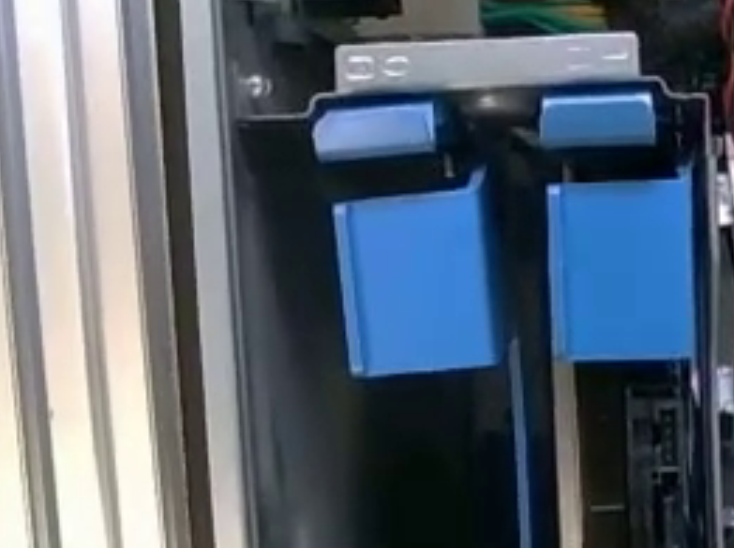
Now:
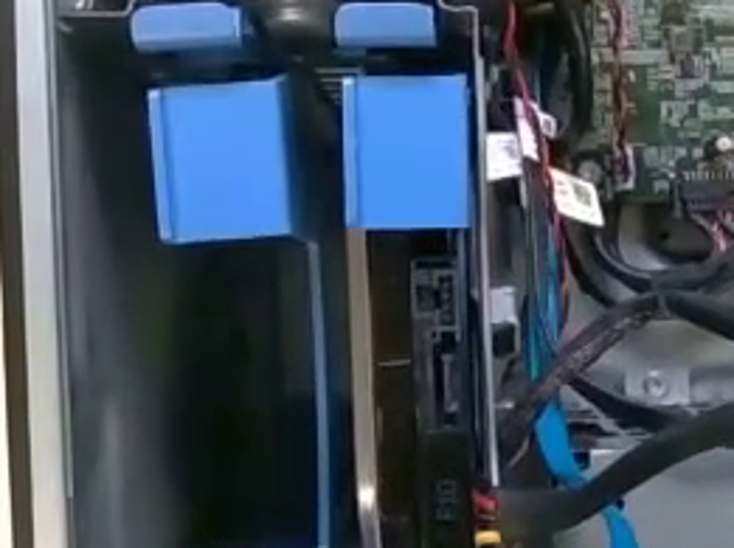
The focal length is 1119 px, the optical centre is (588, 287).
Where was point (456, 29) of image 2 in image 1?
[681, 119]
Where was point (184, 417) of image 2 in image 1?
[374, 498]
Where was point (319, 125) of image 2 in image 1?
[520, 218]
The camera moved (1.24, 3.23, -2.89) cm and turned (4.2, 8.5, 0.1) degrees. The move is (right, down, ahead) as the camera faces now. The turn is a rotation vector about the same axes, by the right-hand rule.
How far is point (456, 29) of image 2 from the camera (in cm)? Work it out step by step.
Same point in image 1: (681, 119)
Lens distortion: small
Without the rotation = (681, 119) rotated by (-4.2, -8.5, -0.1) degrees = (514, 202)
Parallax in y = 202 - 29 = 173 px
Pixels from centre = 202 - 287 = -85 px
Depth = (focal length · move down - pixels from centre · move ahead) / parallax = (1119 · 3.23 - (-85) · (-2.89)) / 173 = (3614.37 - 245.65) / 173 = 3368.72 / 173 = 19.5 cm
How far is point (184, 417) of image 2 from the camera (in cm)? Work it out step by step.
Same point in image 1: (374, 498)
Lens distortion: small
Without the rotation = (374, 498) rotated by (-4.2, -8.5, -0.1) degrees = (191, 596)
Parallax in y = 596 - 417 = 179 px
Pixels from centre = 596 - 287 = 309 px
Depth = (focal length · move down - pixels from centre · move ahead) / parallax = (1119 · 3.23 - 309 · (-2.89)) / 179 = (3614.37 - (-893.01)) / 179 = 4507.38 / 179 = 25.2 cm
